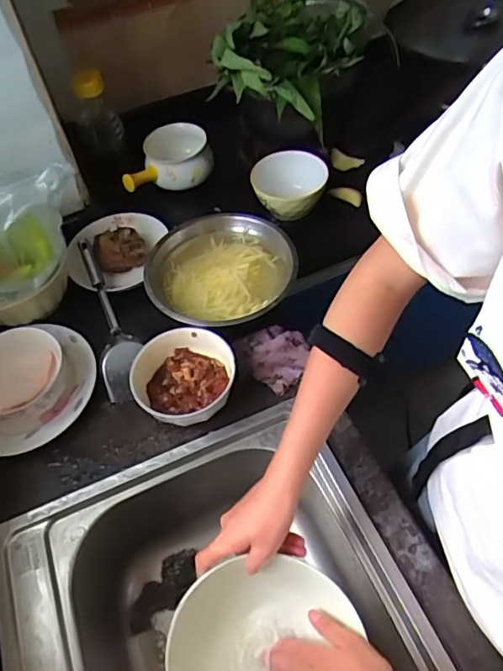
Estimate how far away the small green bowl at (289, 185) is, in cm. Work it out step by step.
Endpoints: (249, 180), (328, 180)
Physical span ≈ 14.2 cm
Apparent span = 328 - 249 = 79 px
Focal length ≈ 510 px
Distance = focal length * physical span / apparent span = 510 * 14.2 / 79 = 91.7 cm
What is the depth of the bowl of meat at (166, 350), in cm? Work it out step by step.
Endpoints: (129, 375), (235, 375)
Physical span ≈ 14.5 cm
Apparent span = 235 - 129 = 106 px
Distance = focal length * physical span / apparent span = 510 * 14.5 / 106 = 69.8 cm
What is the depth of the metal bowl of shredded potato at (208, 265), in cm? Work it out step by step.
Endpoints: (143, 270), (298, 270)
Physical span ≈ 24.3 cm
Apparent span = 298 - 143 = 155 px
Distance = focal length * physical span / apparent span = 510 * 24.3 / 155 = 80.0 cm
